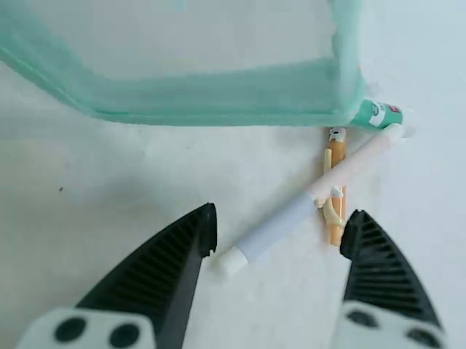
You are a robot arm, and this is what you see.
depth at the pen located at column 274, row 229	18 centimeters
